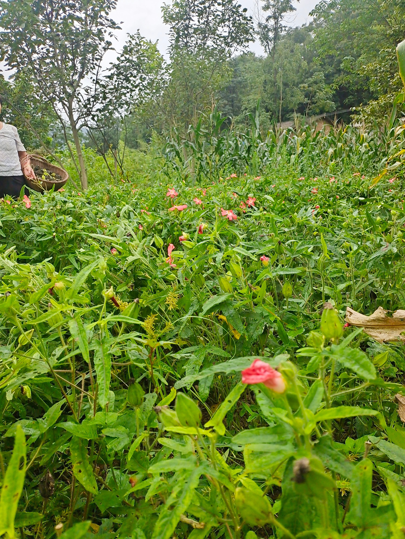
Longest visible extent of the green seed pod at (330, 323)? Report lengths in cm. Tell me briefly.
4.5 cm or so.
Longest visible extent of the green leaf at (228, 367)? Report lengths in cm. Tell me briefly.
12.3 cm or so.
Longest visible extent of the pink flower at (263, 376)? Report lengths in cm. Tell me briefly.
3.9 cm or so.
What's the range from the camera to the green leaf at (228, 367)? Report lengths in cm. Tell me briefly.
45.2 cm or so.
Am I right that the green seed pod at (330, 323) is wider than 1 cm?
Yes.
